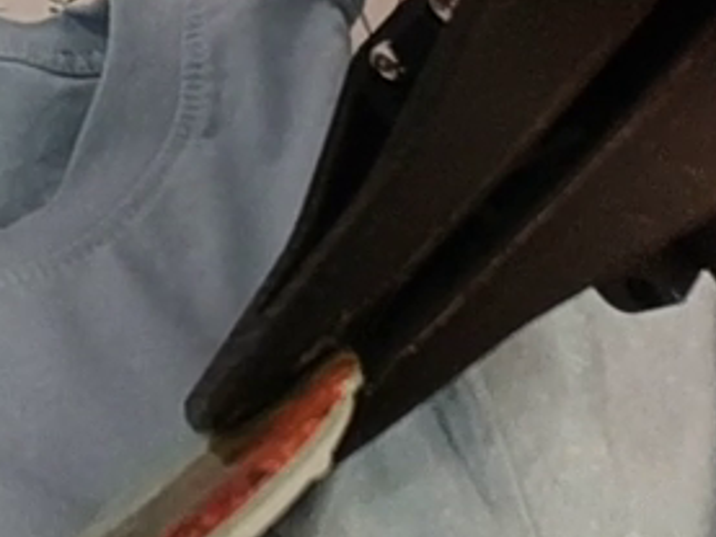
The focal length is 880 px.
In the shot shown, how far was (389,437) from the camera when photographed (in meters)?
0.175

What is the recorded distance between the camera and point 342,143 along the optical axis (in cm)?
12.8

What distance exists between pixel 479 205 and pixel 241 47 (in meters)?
0.102

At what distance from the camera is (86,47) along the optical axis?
202 mm

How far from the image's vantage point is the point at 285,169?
0.563 ft

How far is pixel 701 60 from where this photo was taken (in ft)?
0.320

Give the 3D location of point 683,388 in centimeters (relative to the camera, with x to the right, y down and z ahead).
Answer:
(7.7, 2.9, 19.9)

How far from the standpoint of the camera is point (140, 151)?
0.177 meters

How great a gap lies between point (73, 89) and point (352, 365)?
133 millimetres

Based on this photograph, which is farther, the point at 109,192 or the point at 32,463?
the point at 109,192

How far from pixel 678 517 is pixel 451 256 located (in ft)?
0.384

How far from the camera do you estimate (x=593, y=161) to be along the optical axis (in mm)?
96

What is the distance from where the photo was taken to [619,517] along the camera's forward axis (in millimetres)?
178

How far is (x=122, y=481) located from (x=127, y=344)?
0.027 metres

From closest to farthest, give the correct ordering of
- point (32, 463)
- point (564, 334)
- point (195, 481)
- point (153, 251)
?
point (195, 481) < point (32, 463) < point (153, 251) < point (564, 334)

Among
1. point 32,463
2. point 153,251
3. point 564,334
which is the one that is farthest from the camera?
point 564,334

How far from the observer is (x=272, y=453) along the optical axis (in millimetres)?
85

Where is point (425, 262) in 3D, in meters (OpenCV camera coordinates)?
(0.008, -0.001, 0.099)

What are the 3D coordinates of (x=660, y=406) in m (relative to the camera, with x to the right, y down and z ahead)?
(0.070, 0.032, 0.195)

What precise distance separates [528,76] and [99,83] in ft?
0.388

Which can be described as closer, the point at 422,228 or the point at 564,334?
the point at 422,228

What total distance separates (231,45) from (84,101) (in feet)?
0.130

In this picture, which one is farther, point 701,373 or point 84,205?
point 701,373
